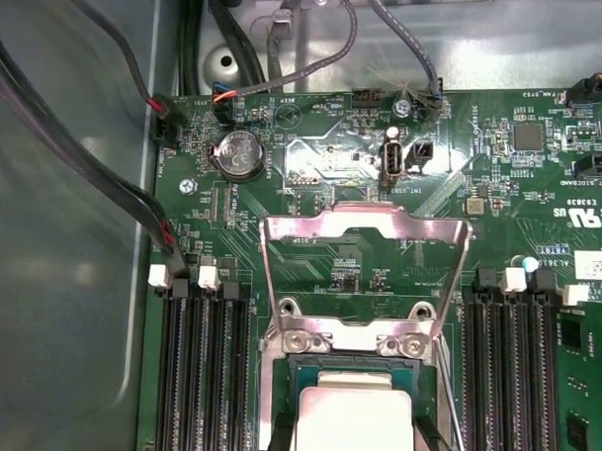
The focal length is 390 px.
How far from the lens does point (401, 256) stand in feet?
0.536

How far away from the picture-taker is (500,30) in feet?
0.621

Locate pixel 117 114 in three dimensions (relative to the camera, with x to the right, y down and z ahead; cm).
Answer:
(-7.3, -4.4, 15.3)

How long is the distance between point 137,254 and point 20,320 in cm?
6.4

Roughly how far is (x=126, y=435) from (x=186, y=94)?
0.160m

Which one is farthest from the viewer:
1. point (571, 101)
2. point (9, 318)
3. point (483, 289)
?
point (571, 101)

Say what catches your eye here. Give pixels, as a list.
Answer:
- cpu cover (365,225)

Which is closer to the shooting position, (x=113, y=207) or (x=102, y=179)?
(x=102, y=179)

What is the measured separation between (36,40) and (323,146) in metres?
0.108

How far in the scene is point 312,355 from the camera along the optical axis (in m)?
0.157

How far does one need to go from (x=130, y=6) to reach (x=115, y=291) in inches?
4.63

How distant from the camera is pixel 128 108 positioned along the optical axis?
0.160 metres

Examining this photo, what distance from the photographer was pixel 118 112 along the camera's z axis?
15.4cm

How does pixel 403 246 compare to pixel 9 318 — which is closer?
pixel 9 318

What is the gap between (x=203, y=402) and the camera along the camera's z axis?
0.523 feet

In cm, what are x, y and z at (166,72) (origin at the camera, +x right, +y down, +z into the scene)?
(-6.6, -7.5, 19.2)

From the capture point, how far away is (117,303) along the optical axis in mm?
153

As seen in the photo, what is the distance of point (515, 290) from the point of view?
0.143 m
